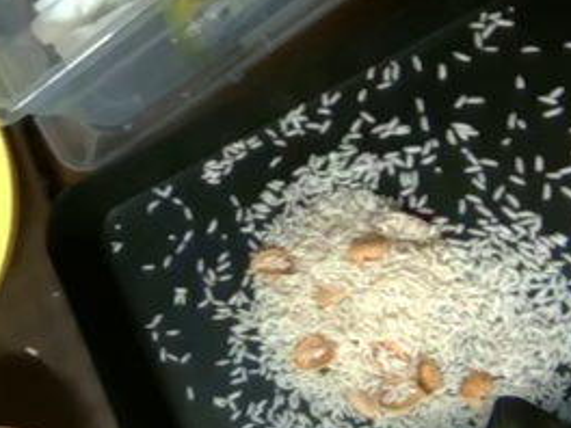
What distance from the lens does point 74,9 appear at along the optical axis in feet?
1.080

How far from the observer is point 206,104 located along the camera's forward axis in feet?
1.098

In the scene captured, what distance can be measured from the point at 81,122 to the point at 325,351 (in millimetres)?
162

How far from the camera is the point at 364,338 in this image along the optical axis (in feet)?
1.035

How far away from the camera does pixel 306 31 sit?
331mm

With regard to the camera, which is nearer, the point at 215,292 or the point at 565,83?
the point at 565,83

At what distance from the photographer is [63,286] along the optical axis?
31.5 cm

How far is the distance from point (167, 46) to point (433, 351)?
172 mm

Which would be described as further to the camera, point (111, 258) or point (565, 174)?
point (111, 258)

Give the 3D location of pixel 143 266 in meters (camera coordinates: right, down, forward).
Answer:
(-0.071, 0.026, 0.345)

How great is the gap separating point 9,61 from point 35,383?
0.554ft

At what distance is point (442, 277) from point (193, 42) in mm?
149

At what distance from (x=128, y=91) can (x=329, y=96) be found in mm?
93

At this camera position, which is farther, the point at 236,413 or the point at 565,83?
the point at 236,413

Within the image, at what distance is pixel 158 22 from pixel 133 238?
11.3cm

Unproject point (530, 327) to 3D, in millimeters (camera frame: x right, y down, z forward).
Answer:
(94, 45, 308)

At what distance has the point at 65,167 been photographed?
0.354 metres

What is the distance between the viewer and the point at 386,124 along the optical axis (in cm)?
32.4

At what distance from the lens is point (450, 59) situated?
0.320 m

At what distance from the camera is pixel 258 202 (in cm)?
33.4

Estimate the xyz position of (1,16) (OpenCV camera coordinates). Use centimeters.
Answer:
(-13.9, -9.8, 32.4)
